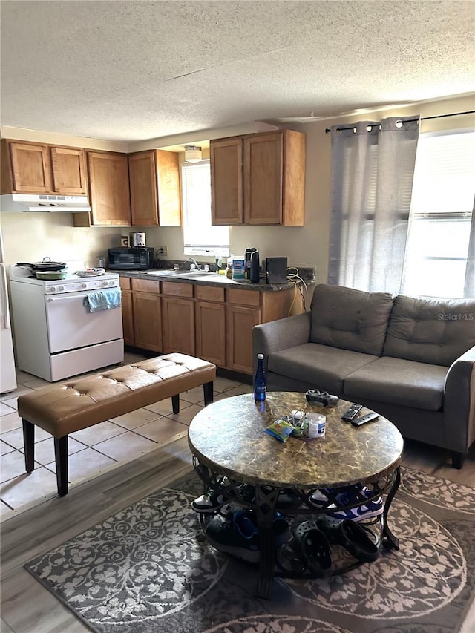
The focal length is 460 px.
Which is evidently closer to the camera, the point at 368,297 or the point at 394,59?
the point at 394,59

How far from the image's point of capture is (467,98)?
3256mm

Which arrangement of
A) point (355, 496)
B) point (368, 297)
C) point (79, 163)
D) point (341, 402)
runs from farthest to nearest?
point (79, 163) > point (368, 297) > point (341, 402) > point (355, 496)

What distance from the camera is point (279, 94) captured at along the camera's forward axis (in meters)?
3.22

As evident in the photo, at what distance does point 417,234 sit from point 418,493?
2018mm

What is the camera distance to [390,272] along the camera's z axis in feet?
12.0

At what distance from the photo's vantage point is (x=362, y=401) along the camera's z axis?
2980mm

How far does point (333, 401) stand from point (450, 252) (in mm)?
1770

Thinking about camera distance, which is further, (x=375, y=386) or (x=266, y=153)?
(x=266, y=153)

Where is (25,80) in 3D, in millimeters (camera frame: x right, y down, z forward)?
(-1317, -1467, 2838)

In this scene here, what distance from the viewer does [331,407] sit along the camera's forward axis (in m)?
2.44

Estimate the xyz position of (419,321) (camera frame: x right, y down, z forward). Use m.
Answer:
(1.32, 0.04, 3.32)

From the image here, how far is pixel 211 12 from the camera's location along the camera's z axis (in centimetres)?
191

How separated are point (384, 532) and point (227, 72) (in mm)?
2596

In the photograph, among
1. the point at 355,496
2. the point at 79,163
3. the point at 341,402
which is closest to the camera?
the point at 355,496

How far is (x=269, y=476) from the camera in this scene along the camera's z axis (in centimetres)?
174

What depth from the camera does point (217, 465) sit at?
1831mm

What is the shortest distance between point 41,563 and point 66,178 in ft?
12.4

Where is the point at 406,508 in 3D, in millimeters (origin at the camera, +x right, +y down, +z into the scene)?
(862, 981, 2330)

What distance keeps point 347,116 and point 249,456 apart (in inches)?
122

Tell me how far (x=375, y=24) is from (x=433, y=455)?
2.41 m

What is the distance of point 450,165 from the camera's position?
3.39 m

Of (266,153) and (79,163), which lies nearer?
(266,153)
